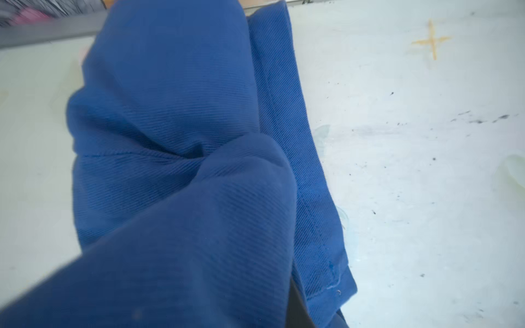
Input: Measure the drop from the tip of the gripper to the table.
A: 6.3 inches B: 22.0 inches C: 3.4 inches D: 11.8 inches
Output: C
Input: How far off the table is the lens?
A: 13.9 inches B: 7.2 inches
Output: B
